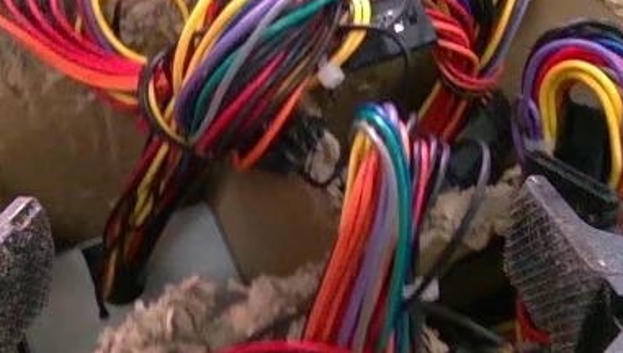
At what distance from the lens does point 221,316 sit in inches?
6.59

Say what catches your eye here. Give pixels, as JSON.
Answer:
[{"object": "power supply", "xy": [61, 309]}]

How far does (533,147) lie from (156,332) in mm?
102

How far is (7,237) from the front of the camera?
0.121m

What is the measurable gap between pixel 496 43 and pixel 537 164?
0.046 m

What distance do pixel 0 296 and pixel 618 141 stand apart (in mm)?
131

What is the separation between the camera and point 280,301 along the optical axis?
167 millimetres

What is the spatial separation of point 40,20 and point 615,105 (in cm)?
13.6

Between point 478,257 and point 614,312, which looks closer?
point 614,312

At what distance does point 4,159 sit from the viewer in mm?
211

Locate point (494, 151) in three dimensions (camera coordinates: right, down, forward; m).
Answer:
(0.048, -0.007, 0.198)

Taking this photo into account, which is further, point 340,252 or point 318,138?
point 318,138

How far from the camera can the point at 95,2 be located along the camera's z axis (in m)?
0.182

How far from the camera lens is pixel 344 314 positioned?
13.9 cm

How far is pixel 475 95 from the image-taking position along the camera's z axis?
0.214 m

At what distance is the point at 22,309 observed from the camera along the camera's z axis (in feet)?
0.421

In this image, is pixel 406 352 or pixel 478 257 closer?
pixel 406 352

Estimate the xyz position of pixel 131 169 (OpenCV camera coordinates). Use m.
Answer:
(-0.063, -0.003, 0.241)
